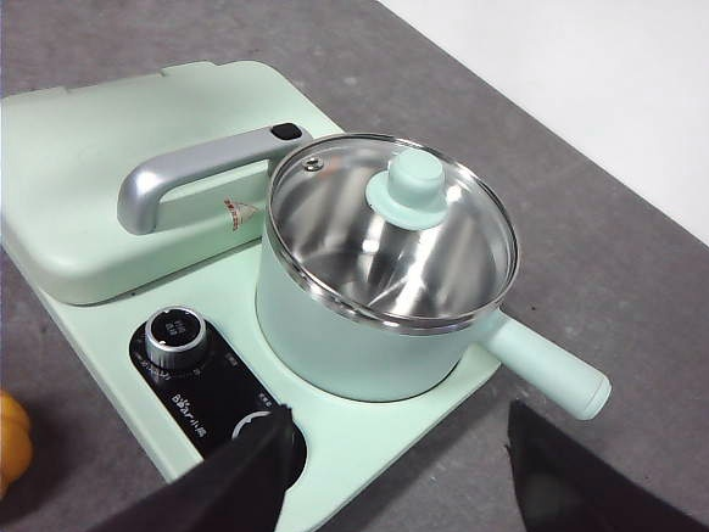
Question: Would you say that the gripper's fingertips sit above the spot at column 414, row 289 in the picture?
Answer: no

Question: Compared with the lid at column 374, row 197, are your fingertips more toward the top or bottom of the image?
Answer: bottom

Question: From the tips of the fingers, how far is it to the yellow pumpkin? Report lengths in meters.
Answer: 0.277 m

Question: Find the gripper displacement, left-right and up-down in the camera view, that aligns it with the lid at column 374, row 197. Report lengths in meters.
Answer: 0.015 m to the left / 0.009 m up

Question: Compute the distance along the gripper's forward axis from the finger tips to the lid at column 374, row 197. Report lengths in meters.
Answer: 0.204 m

